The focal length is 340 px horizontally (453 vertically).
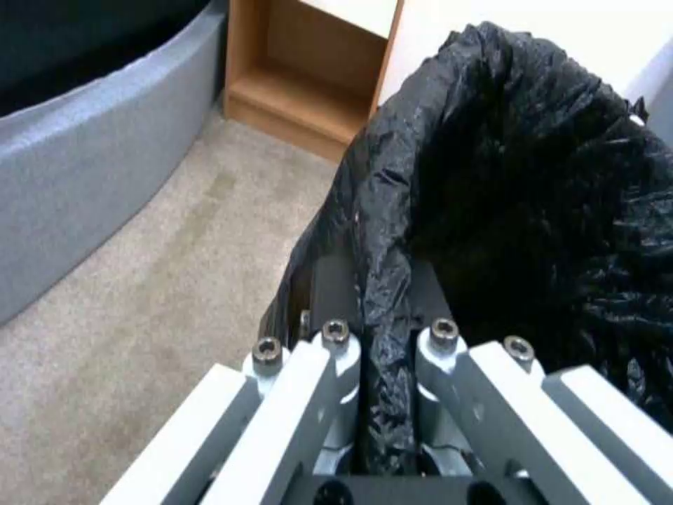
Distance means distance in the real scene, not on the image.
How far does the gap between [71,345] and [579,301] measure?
0.57 metres

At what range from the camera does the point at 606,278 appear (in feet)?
0.66

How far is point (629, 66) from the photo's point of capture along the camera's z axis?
101.7 cm

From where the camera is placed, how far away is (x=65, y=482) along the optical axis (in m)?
0.37

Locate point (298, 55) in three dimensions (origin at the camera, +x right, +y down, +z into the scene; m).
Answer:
(-0.122, -0.477, 1.121)

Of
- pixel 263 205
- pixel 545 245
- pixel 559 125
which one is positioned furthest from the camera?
pixel 263 205

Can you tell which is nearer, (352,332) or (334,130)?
(352,332)

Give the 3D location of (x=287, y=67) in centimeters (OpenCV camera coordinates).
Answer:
(-15.6, -44.0, 110.6)

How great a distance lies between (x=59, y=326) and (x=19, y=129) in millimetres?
197

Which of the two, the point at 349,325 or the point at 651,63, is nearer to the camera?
the point at 349,325

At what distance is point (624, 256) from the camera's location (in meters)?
0.19

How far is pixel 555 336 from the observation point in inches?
8.64

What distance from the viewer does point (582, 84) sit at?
16.7 cm

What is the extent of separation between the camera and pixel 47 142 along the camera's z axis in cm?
43.0

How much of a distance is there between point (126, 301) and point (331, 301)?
1.749ft

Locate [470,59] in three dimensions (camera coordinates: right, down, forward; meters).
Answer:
(0.057, -0.061, 0.146)

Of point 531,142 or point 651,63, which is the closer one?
point 531,142

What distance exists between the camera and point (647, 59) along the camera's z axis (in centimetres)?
100.4

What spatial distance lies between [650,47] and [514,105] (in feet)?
4.02

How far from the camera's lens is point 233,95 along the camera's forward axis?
0.91m

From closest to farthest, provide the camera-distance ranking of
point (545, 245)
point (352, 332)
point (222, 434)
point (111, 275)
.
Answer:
1. point (222, 434)
2. point (352, 332)
3. point (545, 245)
4. point (111, 275)

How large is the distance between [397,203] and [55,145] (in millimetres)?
514

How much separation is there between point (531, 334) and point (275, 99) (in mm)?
847
